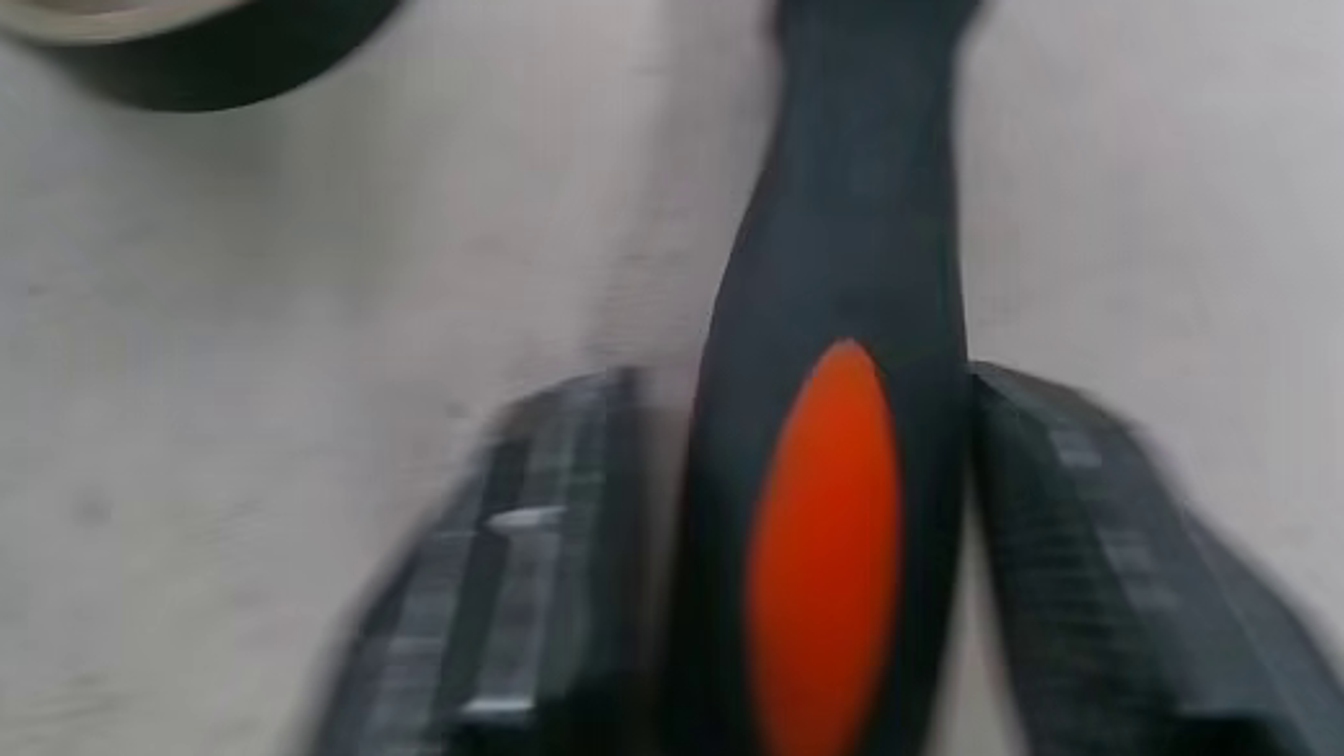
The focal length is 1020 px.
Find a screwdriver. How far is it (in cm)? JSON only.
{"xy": [831, 452], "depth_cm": 8.5}
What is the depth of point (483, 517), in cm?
7.2
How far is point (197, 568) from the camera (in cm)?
10.3
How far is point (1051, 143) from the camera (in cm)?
11.4
